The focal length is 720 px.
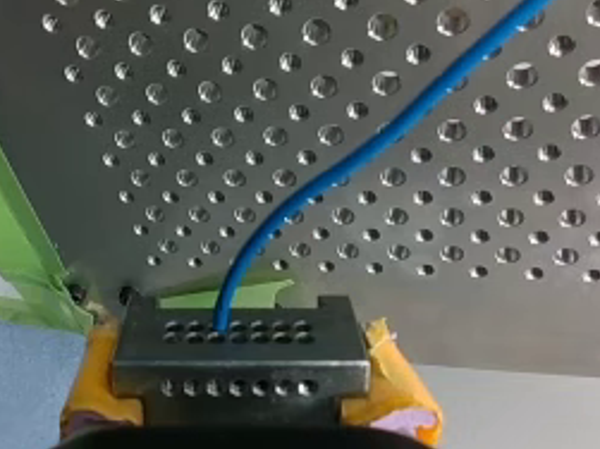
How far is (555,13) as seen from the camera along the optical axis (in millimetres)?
217

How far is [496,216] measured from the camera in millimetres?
276

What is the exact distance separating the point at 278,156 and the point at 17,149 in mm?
112

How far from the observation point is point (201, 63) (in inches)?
9.74

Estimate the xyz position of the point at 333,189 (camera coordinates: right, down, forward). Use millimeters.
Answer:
(13, -13, 280)

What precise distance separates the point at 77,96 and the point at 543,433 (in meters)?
0.291

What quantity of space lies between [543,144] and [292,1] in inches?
3.78

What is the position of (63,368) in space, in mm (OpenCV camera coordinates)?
(-146, 90, 431)

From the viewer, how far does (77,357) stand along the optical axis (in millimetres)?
420

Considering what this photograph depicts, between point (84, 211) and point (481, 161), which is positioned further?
point (84, 211)

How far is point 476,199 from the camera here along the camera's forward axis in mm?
274

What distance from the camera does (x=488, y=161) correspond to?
25.8 centimetres

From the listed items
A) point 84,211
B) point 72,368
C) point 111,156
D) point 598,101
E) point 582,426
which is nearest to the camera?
point 598,101

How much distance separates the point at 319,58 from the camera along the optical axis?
0.239 meters

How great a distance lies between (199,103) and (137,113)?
0.027 metres

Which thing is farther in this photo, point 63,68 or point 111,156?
point 111,156

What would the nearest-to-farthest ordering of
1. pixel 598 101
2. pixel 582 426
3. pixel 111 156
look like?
pixel 598 101
pixel 111 156
pixel 582 426

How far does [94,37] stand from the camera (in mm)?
246

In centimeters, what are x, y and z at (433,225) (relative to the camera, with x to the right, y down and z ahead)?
(5.1, 0.1, 28.5)

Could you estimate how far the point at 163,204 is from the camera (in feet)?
0.990

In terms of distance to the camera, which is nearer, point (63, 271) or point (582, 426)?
point (63, 271)

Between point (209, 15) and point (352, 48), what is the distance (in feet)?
0.155

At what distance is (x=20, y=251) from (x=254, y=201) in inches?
5.27
